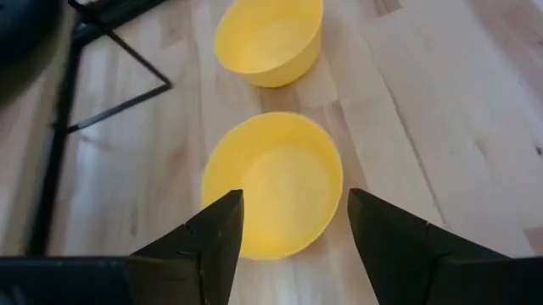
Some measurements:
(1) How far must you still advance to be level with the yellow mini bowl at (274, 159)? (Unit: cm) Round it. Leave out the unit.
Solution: 15
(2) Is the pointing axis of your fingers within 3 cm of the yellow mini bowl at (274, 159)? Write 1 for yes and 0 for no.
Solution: 0
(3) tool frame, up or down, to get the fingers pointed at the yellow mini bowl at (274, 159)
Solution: down
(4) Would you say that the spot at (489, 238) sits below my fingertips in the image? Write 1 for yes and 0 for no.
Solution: 1
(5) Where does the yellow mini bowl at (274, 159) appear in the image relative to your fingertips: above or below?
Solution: above
